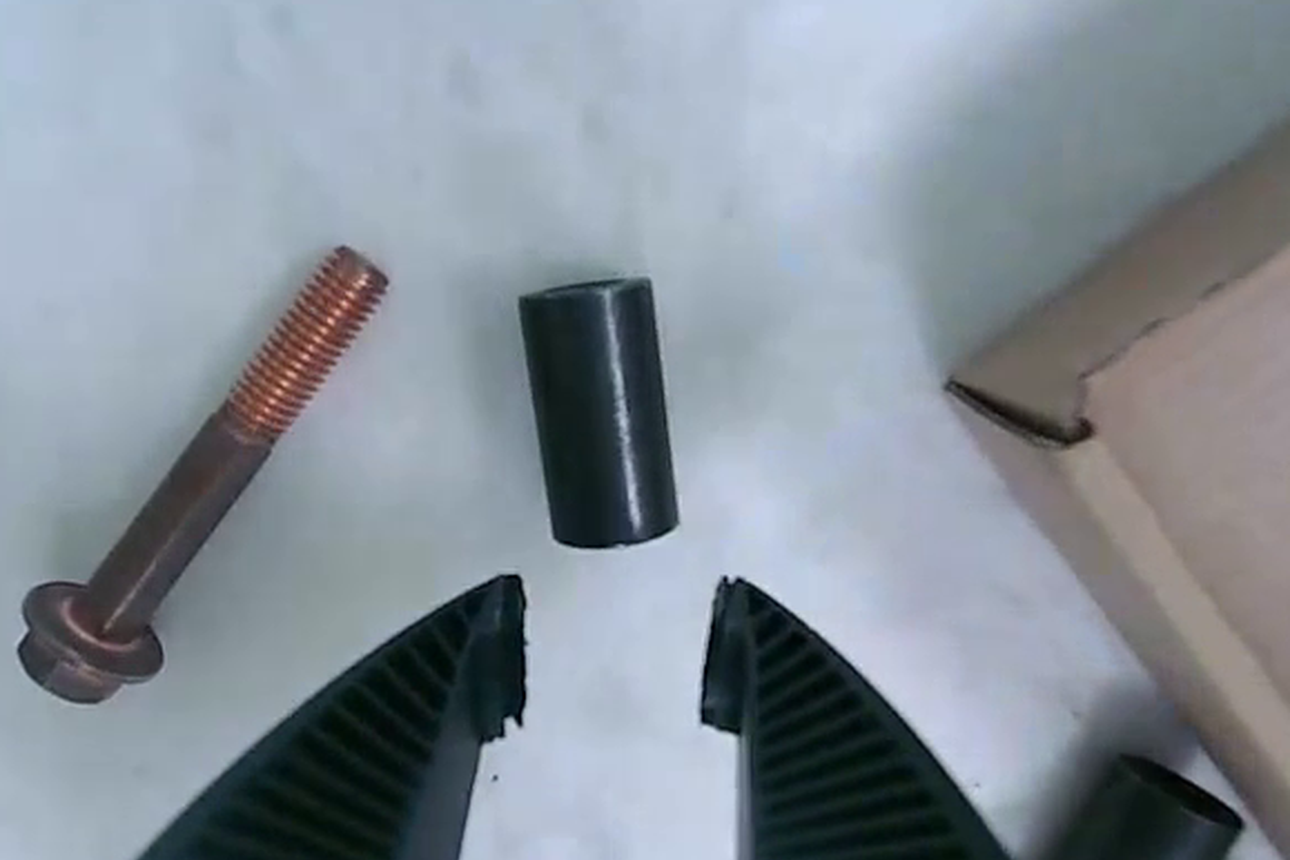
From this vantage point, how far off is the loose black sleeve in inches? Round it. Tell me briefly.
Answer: 6in.
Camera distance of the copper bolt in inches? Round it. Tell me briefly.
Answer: Somewhere near 6in.
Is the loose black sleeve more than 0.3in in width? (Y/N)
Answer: Y.
